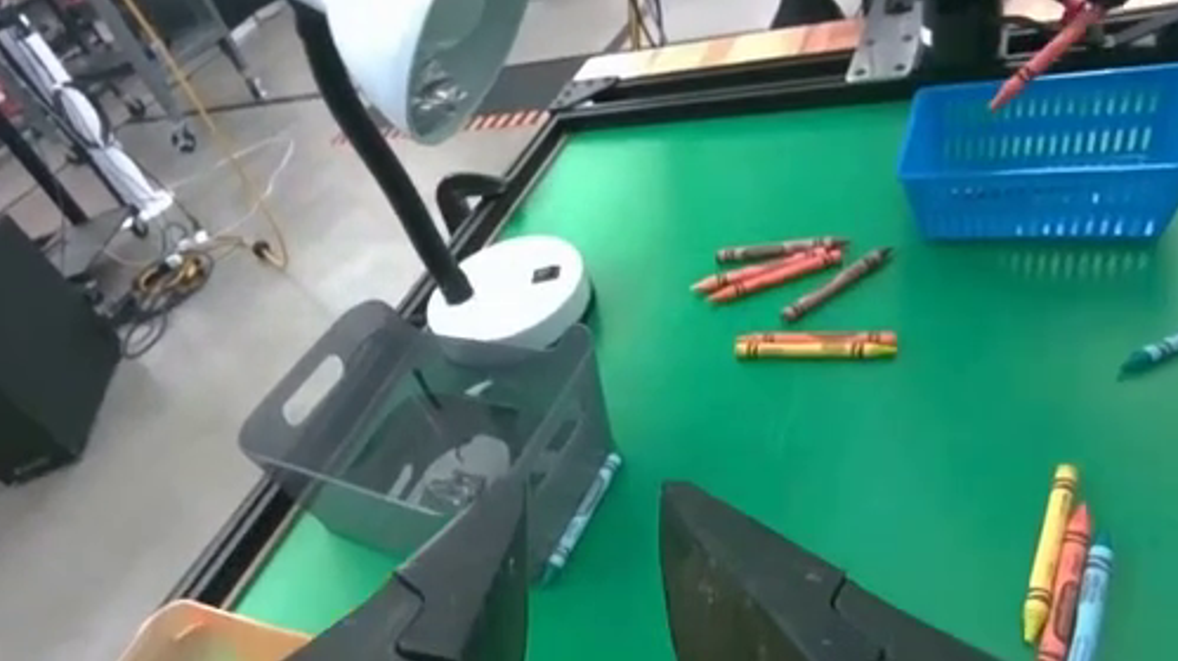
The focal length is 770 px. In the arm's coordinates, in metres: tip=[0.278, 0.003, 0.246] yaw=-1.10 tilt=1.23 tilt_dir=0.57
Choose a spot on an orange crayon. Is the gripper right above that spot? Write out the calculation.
Orange crayon: at (1056, 633)
Where the gripper would land: below the image
Offset right in the image: about 0.139 m
Offset up in the image: about 0.095 m
Image right, in the arm's axes = (cos(yaw), sin(yaw)) = (cos(-1.10), sin(-1.10)) = (0.454, -0.891)
Image up, in the arm's axes = (-sin(yaw), cos(yaw)) = (0.891, 0.454)
Move = offset right * image right + offset up * image up = 0.139 * (0.454, -0.891) + 0.095 * (0.891, 0.454) = (0.148, -0.081) m
Goal = tip + move = (0.278, 0.003) + (0.148, -0.081) = (0.426, -0.078) m
Distance to move = sqrt(0.148^2 + (-0.081)^2) = 0.169 m
Lined up (within 0.02 m)? 0.169 >= 0.02, so no
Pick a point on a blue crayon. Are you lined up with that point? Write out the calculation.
Blue crayon: at (1098, 560)
Where the gripper would land: below the image
Offset right in the image: about 0.169 m
Offset up in the image: about 0.123 m
Image right, in the arm's axes = (cos(yaw), sin(yaw)) = (cos(-1.10), sin(-1.10)) = (0.454, -0.891)
Image up, in the arm's axes = (-sin(yaw), cos(yaw)) = (0.891, 0.454)
Move = offset right * image right + offset up * image up = 0.169 * (0.454, -0.891) + 0.123 * (0.891, 0.454) = (0.186, -0.095) m
Goal = tip + move = (0.278, 0.003) + (0.186, -0.095) = (0.464, -0.092) m
Distance to move = sqrt(0.186^2 + (-0.095)^2) = 0.209 m
Lined up (within 0.02 m)? 0.209 >= 0.02, so no
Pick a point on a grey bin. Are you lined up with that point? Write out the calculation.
Grey bin: at (390, 428)
Where the gripper would land: below the image
Offset right in the image: about -0.187 m
Offset up in the image: about 0.322 m
Image right, in the arm's axes = (cos(yaw), sin(yaw)) = (cos(-1.10), sin(-1.10)) = (0.454, -0.891)
Image up, in the arm's axes = (-sin(yaw), cos(yaw)) = (0.891, 0.454)
Move = offset right * image right + offset up * image up = -0.187 * (0.454, -0.891) + 0.322 * (0.891, 0.454) = (0.202, 0.313) m
Goal = tip + move = (0.278, 0.003) + (0.202, 0.313) = (0.480, 0.316) m
Distance to move = sqrt(0.202^2 + 0.313^2) = 0.373 m
Lined up (within 0.02 m)? 0.373 >= 0.02, so no
